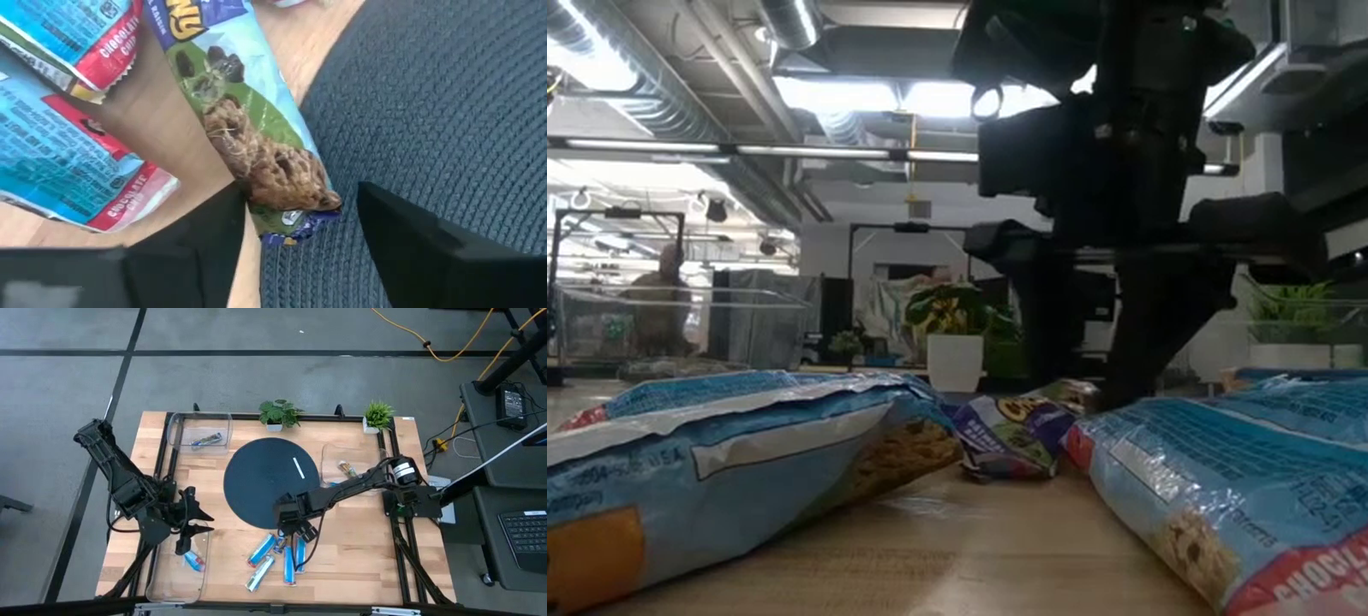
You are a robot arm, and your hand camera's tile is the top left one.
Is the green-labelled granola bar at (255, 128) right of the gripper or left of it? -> left
